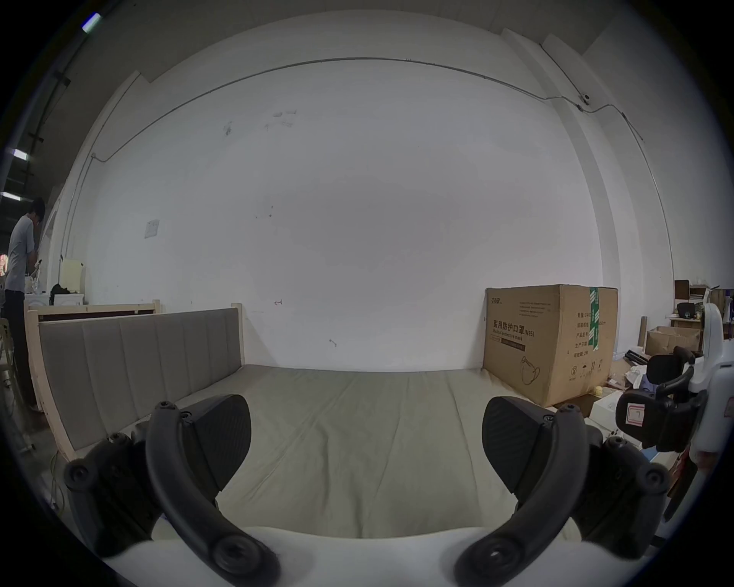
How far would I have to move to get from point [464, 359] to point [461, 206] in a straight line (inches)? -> The 3D distance between point [464, 359] and point [461, 206] comes to 37.8 in.
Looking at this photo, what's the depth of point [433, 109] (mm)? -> Point [433, 109] sits 1248 mm from the camera.
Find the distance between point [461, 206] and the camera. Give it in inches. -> Point [461, 206] sits 48.5 in from the camera.
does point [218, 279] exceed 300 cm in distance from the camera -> no
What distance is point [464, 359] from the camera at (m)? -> The z-distance from the camera to point [464, 359] is 1.219 m.
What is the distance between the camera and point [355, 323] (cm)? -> The distance from the camera to point [355, 323] is 122.4 cm.
